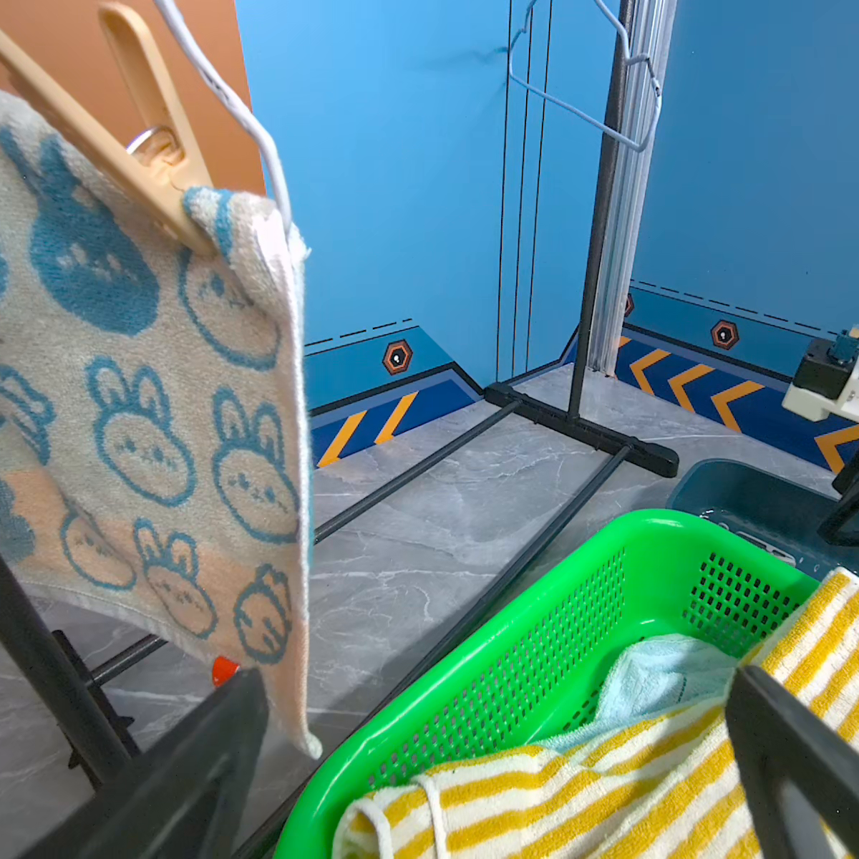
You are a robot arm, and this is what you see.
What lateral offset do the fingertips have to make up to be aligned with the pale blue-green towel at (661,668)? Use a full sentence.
Relative to the jaws, the side-to-side position of the pale blue-green towel at (661,668) is 5in right.
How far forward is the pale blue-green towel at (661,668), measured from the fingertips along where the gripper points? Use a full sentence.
Along the gripper's pointing direction, the pale blue-green towel at (661,668) lies ahead of the fingertips by 8in.
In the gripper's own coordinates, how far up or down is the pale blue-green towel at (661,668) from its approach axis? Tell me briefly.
Move the gripper 10in down.
